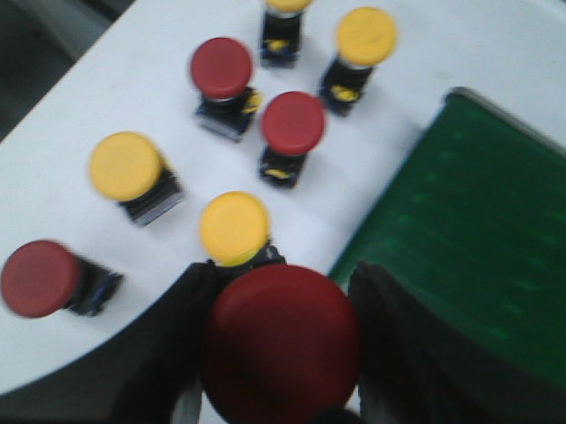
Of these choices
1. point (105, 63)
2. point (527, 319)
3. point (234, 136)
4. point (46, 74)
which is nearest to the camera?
point (527, 319)

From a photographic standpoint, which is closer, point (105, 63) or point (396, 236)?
point (396, 236)

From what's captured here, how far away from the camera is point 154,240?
304 millimetres

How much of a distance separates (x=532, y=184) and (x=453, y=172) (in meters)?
0.04

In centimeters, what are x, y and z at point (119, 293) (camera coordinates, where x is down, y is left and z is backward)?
(5.4, 10.8, -29.7)

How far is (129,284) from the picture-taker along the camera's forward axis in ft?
0.98

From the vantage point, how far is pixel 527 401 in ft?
0.21

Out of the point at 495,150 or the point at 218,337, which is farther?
the point at 495,150

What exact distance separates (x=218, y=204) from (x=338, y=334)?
0.468 feet

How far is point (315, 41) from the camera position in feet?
1.11

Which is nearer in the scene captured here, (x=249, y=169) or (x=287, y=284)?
(x=287, y=284)

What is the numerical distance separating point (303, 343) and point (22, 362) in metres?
0.26

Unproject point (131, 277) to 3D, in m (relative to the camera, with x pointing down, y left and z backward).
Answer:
(0.044, 0.101, -0.299)

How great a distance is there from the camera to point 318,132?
24.5 centimetres

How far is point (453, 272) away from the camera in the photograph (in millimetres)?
240

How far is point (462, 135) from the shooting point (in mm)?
254

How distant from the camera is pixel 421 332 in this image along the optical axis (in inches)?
3.37

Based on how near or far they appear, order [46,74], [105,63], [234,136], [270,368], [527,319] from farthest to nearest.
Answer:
[46,74] → [105,63] → [234,136] → [527,319] → [270,368]

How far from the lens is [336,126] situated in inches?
12.80

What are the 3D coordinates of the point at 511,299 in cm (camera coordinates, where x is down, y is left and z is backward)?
(4.6, -12.1, -23.9)

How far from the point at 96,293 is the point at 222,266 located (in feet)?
0.27

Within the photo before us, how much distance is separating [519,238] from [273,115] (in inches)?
5.97

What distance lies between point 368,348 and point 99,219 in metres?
0.25
